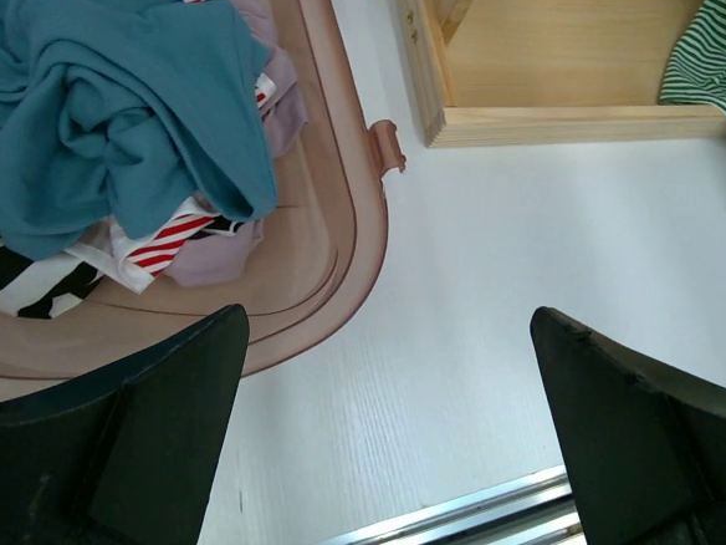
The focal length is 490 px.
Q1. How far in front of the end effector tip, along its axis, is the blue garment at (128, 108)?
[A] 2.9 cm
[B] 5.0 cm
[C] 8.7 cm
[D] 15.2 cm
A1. [D] 15.2 cm

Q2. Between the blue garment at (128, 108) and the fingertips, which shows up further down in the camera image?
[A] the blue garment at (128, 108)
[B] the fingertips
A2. [B] the fingertips

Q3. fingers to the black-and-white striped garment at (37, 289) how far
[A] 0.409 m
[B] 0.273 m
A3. [B] 0.273 m

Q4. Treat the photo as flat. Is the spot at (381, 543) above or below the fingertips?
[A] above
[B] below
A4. [B] below

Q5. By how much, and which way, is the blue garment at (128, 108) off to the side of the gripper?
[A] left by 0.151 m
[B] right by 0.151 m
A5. [A] left by 0.151 m

